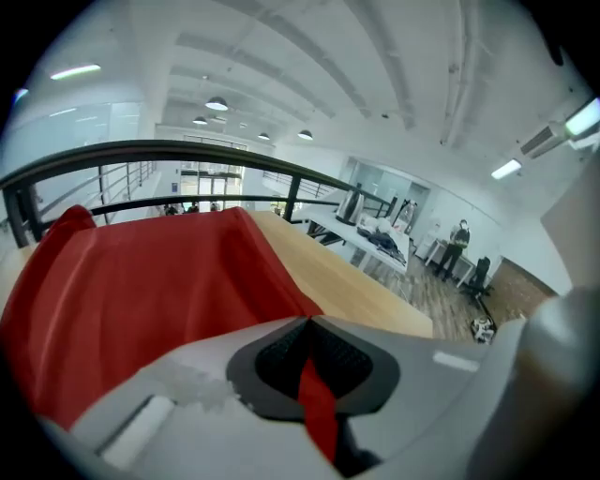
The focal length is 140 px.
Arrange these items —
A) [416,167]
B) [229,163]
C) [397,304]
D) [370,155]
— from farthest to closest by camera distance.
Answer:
[370,155] > [416,167] > [229,163] > [397,304]

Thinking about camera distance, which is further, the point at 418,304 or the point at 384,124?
the point at 384,124

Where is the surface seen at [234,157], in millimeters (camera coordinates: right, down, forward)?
(-316, -400, 542)

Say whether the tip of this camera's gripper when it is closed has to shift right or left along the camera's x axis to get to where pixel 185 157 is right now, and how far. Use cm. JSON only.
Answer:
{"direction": "left", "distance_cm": 47.5}

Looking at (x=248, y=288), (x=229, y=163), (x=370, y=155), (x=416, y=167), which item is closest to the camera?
(x=248, y=288)

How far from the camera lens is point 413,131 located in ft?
9.43

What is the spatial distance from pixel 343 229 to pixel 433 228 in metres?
4.18

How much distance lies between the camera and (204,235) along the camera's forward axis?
1.163 feet

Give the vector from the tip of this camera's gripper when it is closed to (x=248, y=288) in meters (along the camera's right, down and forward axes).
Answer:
(-0.117, 0.030, 0.149)

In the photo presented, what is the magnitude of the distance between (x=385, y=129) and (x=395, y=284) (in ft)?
15.36

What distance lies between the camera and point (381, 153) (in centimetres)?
379.9

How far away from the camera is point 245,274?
0.948 feet

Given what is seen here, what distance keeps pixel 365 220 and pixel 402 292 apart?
163.2 centimetres

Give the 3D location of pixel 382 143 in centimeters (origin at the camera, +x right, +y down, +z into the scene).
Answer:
(248.5, -328.3, 366.2)

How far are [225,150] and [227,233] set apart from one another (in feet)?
1.34

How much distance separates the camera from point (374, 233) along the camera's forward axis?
76.3cm

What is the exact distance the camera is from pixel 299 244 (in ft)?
1.59

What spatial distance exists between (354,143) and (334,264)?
5539 mm

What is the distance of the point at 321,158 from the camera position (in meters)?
5.30

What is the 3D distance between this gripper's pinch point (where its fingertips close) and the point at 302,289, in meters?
0.20

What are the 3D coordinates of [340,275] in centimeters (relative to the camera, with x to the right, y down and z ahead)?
(10.2, 8.4, 39.1)

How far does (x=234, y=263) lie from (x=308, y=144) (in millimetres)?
6749

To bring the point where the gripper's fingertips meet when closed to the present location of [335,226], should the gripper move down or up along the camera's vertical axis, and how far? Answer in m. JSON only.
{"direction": "up", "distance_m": 0.159}

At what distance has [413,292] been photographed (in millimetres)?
1902

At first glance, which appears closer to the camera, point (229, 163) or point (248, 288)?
point (248, 288)

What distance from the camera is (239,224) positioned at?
430 millimetres
